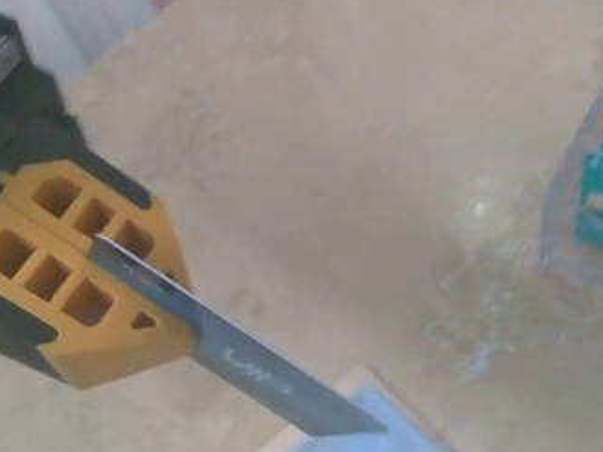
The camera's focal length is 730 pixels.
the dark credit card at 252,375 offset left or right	1.0 centimetres left
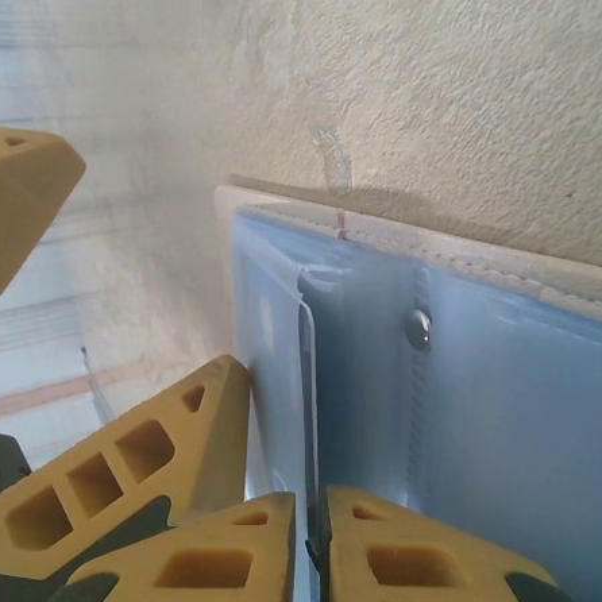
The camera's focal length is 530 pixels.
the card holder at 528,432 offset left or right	3.0 centimetres right
